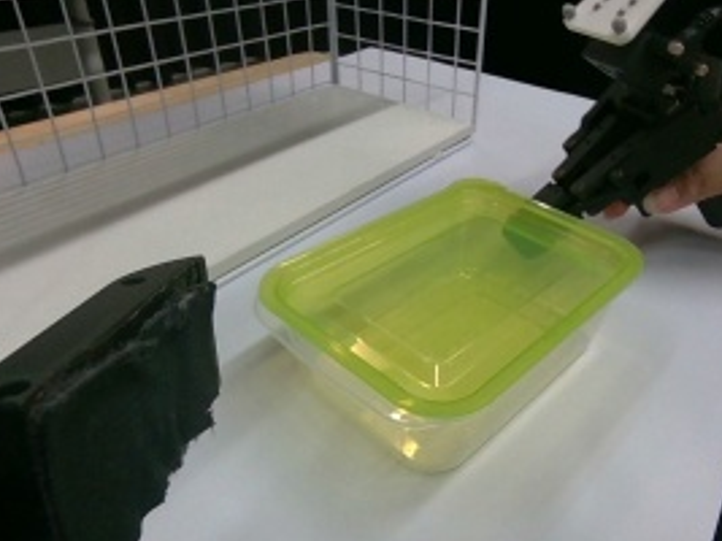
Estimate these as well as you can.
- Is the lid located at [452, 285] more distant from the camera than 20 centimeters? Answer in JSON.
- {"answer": true}
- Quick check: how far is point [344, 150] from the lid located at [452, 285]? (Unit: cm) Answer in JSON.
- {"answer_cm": 17.3}
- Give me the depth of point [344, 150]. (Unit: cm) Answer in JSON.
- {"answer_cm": 43.7}
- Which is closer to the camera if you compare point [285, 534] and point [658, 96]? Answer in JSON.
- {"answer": "point [285, 534]"}
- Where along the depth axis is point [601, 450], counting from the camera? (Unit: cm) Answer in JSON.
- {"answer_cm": 22.6}
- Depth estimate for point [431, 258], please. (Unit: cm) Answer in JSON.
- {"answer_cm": 30.1}
